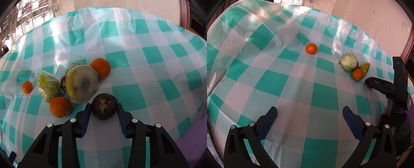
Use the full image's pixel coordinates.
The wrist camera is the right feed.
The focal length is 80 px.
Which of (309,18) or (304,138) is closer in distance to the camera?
(304,138)

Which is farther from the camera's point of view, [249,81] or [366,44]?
[366,44]

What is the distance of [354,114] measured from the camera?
0.266ft

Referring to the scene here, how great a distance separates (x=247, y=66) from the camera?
15.1cm

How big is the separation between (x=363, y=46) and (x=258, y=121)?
19.24 inches

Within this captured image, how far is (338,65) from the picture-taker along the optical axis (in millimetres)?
255

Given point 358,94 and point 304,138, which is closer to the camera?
point 304,138

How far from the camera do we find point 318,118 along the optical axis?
12.4cm

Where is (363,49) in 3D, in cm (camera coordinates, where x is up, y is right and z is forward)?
(19.2, 28.3, 32.2)

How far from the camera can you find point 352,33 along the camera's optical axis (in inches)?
11.60

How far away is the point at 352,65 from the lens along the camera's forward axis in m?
0.214

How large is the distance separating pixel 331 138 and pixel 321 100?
7.4cm

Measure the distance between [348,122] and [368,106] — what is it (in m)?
0.136

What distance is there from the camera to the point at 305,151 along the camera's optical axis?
0.085 m

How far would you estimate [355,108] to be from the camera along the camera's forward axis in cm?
15.8

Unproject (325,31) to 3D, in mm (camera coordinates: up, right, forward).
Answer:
(249, 71, 304)

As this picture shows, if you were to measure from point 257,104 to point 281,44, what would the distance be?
0.614 feet

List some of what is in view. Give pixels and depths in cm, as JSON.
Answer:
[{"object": "lone orange", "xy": [311, 48], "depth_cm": 23.6}]
